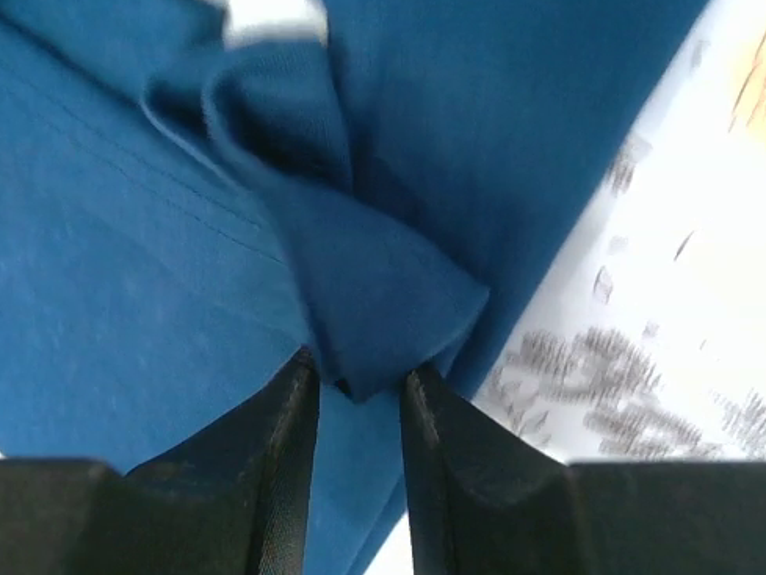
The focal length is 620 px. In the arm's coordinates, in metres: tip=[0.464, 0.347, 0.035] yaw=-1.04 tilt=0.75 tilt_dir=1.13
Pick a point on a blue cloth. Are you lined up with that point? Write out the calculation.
Blue cloth: pixel (180, 209)
Going straight down, the gripper lands at: (358, 353)
Error right in the picture ≈ -0.053 m
Error up in the picture ≈ 0.031 m
Picture right, in the arm's axes = (cos(yaw), sin(yaw)) = (cos(-1.04), sin(-1.04)) = (0.506, -0.862)
Picture up, in the arm's axes = (-sin(yaw), cos(yaw)) = (0.862, 0.506)
Move = error right · picture right + error up · picture up = -0.053 · (0.506, -0.862) + 0.031 · (0.862, 0.506) = (0.000, 0.061) m
New position = tip + move = (0.464, 0.347) + (0.000, 0.061) = (0.464, 0.408) m
Distance to move = √(0.000² + 0.061²) = 0.061 m
Lined up (within 0.02 m)? 0.061 ≥ 0.02, so no
